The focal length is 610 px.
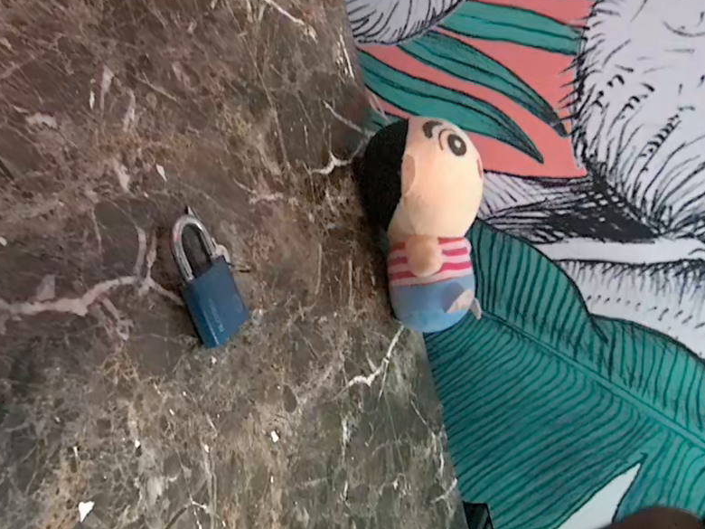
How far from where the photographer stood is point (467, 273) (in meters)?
0.569

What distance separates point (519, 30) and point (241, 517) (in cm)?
53.1

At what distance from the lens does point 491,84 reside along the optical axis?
678 millimetres

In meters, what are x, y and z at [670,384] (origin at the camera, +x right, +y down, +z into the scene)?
(0.296, 0.114, 0.653)

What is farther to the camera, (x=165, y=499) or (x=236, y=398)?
(x=236, y=398)

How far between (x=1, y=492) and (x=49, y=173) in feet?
0.402

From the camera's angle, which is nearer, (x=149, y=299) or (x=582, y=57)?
(x=149, y=299)

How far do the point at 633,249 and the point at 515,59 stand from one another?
0.674ft

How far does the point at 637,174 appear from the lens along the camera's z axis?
64.3cm

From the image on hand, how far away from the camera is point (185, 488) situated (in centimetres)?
27.3

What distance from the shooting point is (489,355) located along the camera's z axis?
0.706 meters

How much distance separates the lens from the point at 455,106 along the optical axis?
0.691 metres

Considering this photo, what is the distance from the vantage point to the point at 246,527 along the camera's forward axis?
1.015 ft

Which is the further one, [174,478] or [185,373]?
[185,373]

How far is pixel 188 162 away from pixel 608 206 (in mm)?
457

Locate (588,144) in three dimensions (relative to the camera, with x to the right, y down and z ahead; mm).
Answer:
(214, -102, 653)

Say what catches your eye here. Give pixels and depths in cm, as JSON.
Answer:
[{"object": "blue lock", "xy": [213, 294], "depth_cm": 30.7}]

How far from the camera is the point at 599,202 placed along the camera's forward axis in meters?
0.656
